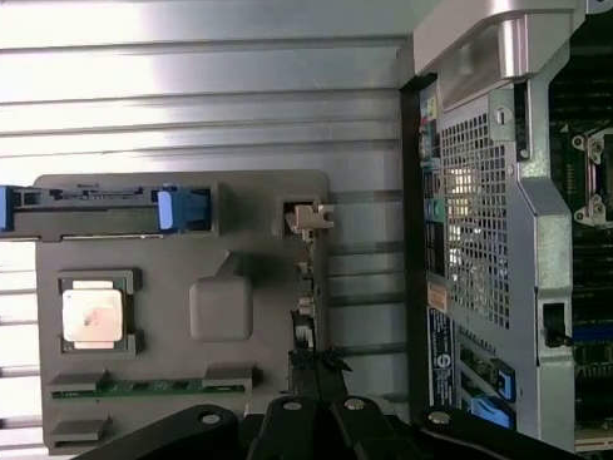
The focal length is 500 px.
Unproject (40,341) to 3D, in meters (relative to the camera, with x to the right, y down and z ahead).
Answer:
(-0.199, 0.084, 0.364)

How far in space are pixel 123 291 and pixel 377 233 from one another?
19.6cm

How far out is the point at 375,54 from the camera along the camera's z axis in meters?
0.378

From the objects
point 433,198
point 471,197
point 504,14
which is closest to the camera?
point 504,14

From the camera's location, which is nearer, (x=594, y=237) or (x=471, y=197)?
(x=471, y=197)

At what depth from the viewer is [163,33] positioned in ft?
1.199

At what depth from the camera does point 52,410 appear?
36.6cm

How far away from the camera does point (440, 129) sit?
1.071 feet

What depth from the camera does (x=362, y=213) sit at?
0.385 meters

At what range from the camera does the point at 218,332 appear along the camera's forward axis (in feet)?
0.769

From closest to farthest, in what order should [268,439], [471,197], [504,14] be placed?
[268,439] < [504,14] < [471,197]

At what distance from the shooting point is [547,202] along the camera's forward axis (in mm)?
223

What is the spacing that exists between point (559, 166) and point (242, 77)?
246mm

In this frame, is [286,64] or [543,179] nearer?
[543,179]

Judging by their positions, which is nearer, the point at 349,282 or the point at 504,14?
the point at 504,14

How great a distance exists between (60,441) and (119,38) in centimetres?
30.0

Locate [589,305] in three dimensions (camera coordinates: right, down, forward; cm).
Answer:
(21.5, 5.7, 37.9)

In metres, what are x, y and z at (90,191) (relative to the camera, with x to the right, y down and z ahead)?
(-0.097, -0.017, 0.218)

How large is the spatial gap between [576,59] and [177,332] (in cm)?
36.1

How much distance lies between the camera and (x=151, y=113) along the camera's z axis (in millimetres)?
369

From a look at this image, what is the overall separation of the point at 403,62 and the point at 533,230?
182 mm

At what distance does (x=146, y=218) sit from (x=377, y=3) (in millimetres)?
262

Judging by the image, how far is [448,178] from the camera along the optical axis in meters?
0.319
